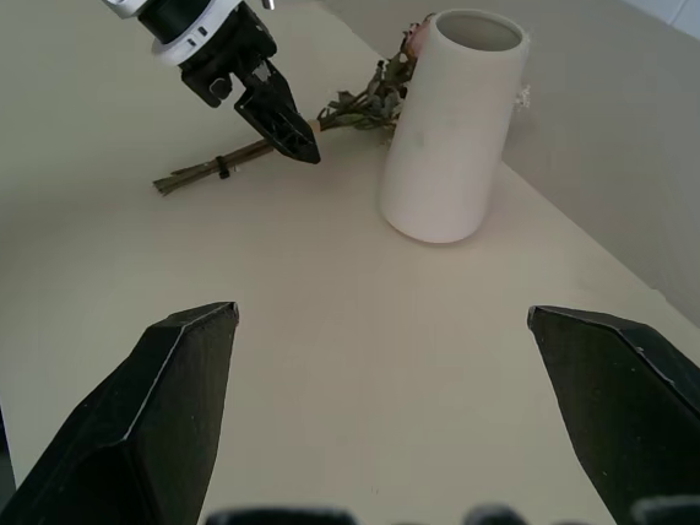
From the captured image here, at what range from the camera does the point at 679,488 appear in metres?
0.06

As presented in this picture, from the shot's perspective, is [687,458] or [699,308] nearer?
[687,458]

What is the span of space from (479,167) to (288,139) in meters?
0.14

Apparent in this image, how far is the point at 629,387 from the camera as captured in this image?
0.07 metres

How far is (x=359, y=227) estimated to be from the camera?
0.41 meters

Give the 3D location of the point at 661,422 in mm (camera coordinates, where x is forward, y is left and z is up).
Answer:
(64, -42, -21)

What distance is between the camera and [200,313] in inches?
3.62

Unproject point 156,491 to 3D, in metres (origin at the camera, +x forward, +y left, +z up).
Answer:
(0.061, 0.025, -0.029)

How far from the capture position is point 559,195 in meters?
0.46

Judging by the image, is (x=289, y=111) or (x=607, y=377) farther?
(x=289, y=111)

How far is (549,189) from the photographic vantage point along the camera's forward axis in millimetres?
461

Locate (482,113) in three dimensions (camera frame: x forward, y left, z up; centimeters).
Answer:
(32.3, -8.8, 9.9)

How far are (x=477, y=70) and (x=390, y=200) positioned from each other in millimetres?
120

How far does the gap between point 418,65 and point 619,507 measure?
310 millimetres

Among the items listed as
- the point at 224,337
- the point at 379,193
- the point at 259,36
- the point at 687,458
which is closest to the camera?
the point at 687,458

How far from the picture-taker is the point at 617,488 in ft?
0.24

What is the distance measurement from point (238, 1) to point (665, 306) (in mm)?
396

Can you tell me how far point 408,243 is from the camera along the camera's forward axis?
402 millimetres

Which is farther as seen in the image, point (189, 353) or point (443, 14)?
point (443, 14)

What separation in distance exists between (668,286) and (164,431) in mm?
446

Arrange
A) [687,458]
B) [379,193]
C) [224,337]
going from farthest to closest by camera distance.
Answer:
[379,193]
[224,337]
[687,458]

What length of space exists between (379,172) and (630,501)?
0.40 metres

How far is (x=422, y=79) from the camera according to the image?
329 mm
